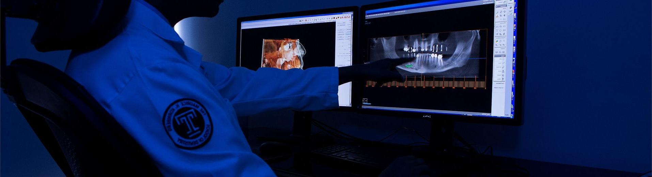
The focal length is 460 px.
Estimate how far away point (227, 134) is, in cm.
82.0
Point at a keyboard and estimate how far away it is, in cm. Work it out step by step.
Position in the image: (352, 156)
Opposite edges: (313, 150), (390, 161)
Apparent span = sqrt((390 - 313)**2 + (161 - 150)**2) = 78 px
Physical span ~ 24.9 cm
Depth = focal length * physical span / apparent span = 460 * 24.9 / 78 = 146.8 cm
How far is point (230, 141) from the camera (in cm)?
82.3
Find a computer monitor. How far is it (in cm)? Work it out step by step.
Position in the image: (300, 42)
Opposite edges: (237, 39), (354, 45)
Apparent span = sqrt((354 - 237)**2 + (45 - 39)**2) = 117 px
Physical span ~ 47.1 cm
Depth = focal length * physical span / apparent span = 460 * 47.1 / 117 = 185.2 cm
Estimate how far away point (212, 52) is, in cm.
243.4
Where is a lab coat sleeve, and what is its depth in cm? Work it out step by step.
Position in the image: (275, 88)
Opposite edges: (206, 76), (336, 92)
Apparent span = sqrt((336 - 206)**2 + (92 - 76)**2) = 131 px
Physical span ~ 39.4 cm
Depth = focal length * physical span / apparent span = 460 * 39.4 / 131 = 138.4 cm
